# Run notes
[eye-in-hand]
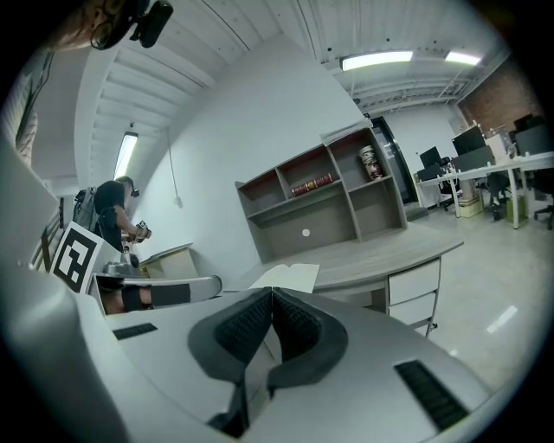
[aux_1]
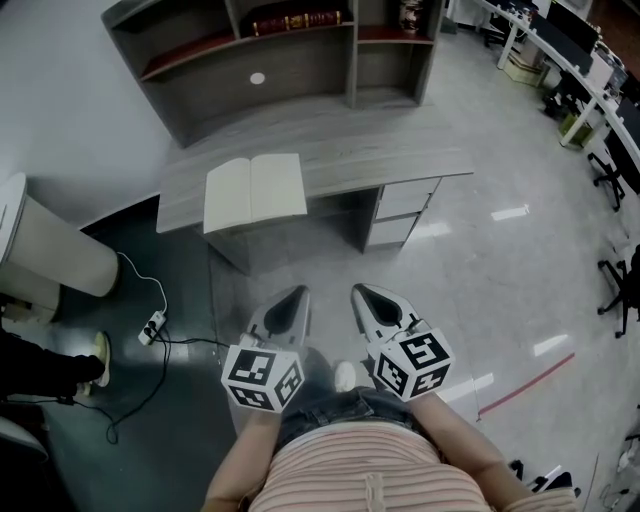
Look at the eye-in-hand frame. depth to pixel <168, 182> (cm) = 123
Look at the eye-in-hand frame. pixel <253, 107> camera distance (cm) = 79
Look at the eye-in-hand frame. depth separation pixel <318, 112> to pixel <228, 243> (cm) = 35
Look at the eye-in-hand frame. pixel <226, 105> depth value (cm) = 88
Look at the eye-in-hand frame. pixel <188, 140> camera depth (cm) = 107
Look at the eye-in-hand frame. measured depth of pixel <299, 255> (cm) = 65
